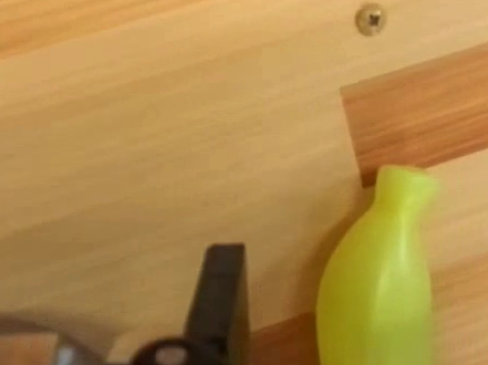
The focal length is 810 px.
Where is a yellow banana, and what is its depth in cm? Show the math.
Position in the image: (380, 323)
Opposite edges: (316, 325), (433, 309)
Span in the image = √((433 − 316)² + (325 − 309)²) = 118 px
True span ≈ 3.4 cm
Depth = focal length × true span / span in the image = 810 × 3.4 / 118 = 23.3 cm
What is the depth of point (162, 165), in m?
0.213
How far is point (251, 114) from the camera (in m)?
0.215
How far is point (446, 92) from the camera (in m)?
0.225
